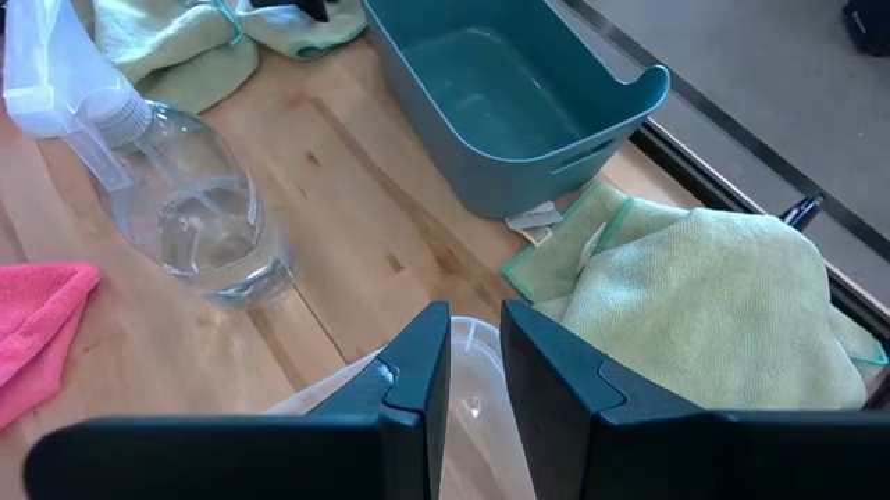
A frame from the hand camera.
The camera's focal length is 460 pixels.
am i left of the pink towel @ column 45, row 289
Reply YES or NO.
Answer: NO
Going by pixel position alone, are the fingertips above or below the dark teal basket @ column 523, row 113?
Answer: below
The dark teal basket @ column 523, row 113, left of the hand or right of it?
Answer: right
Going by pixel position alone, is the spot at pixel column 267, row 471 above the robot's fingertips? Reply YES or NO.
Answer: NO
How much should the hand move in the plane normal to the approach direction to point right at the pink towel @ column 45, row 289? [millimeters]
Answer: left: 343 mm; down: 108 mm
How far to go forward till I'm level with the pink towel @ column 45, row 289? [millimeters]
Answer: 240 mm
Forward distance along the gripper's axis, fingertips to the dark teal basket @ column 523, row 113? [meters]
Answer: 0.402 m
